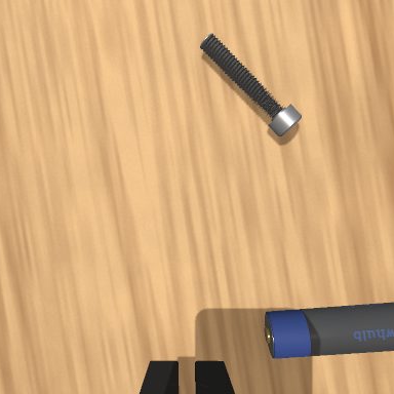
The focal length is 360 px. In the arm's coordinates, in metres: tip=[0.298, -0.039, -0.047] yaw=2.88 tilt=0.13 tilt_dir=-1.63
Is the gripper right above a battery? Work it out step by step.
Battery: pixel (352, 329)
Where the gripper would land: (189, 331)
Gap right in the picture ≈ 0.063 m
Gap up in the picture ≈ 0.008 m
Picture right, in the arm's axes = (cos(yaw), sin(yaw)) = (cos(2.88), sin(2.88)) = (-0.966, 0.259)
Picture up, in the arm's axes = (-sin(yaw), cos(yaw)) = (-0.259, -0.966)
Move = gap right × picture right + gap up × picture up = 0.063 × (-0.966, 0.259) + 0.008 × (-0.259, -0.966) = (-0.063, 0.009) m
New position = tip + move = (0.298, -0.039) + (-0.063, 0.009) = (0.235, -0.030) m
Distance to move = √((-0.063)² + 0.009²) = 0.064 m
Lined up (within 0.02 m)? 0.064 ≥ 0.02, so no
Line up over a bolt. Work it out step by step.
Bolt: pixel (250, 86)
Where the gripper would land: (189, 331)
Gap right in the picture ≈ 0.027 m
Gap up in the picture ≈ 0.105 m
Picture right, in the arm's axes = (cos(yaw), sin(yaw)) = (cos(2.88), sin(2.88)) = (-0.966, 0.259)
Picture up, in the arm's axes = (-sin(yaw), cos(yaw)) = (-0.259, -0.966)
Move = gap right × picture right + gap up × picture up = 0.027 × (-0.966, 0.259) + 0.105 × (-0.259, -0.966) = (-0.053, -0.094) m
New position = tip + move = (0.298, -0.039) + (-0.053, -0.094) = (0.245, -0.133) m
Distance to move = √((-0.053)² + (-0.094)²) = 0.108 m
Already lined up (within 0.02 m)? 0.108 ≥ 0.02, so no
